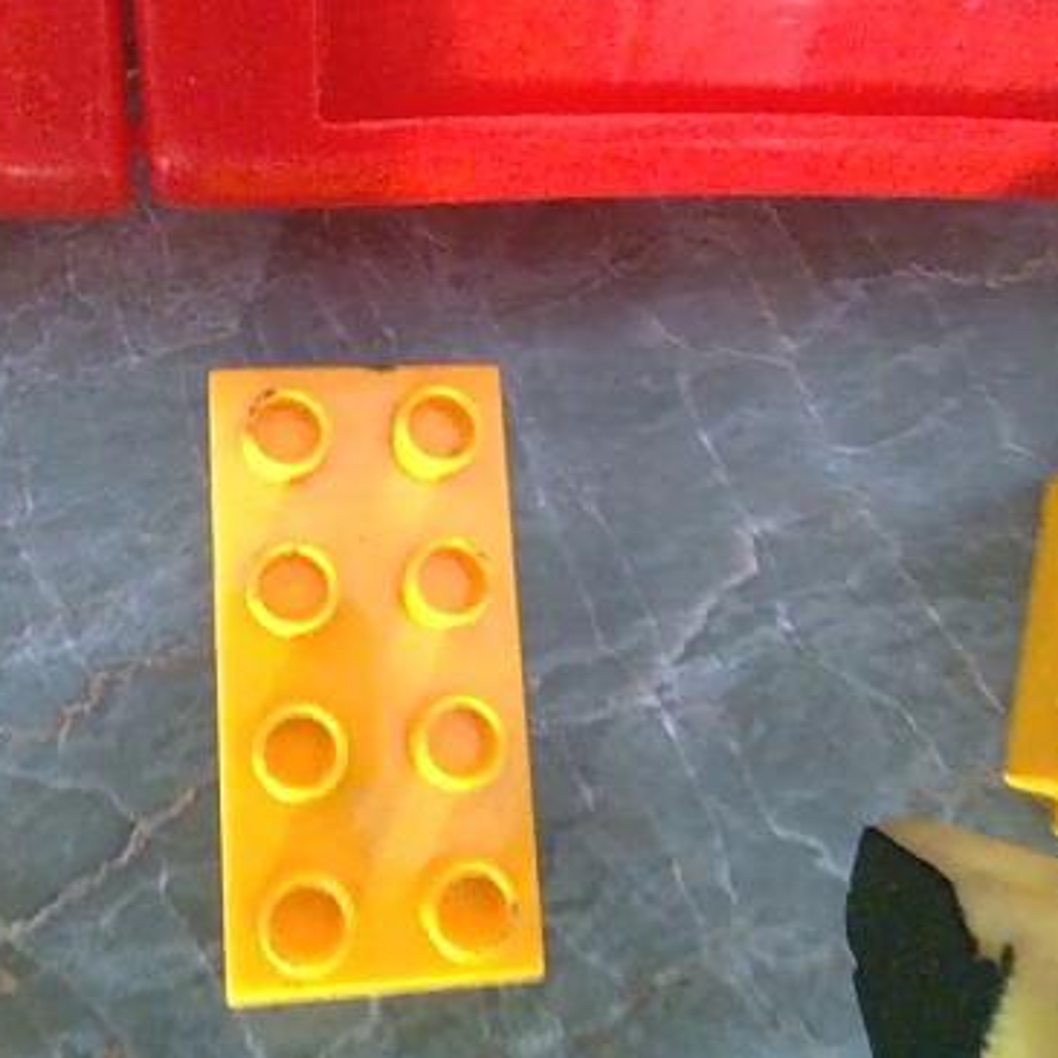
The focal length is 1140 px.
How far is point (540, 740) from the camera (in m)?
0.127
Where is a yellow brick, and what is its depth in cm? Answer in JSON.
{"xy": [378, 847], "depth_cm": 11.3}
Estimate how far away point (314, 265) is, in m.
0.135
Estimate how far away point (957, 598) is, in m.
0.136
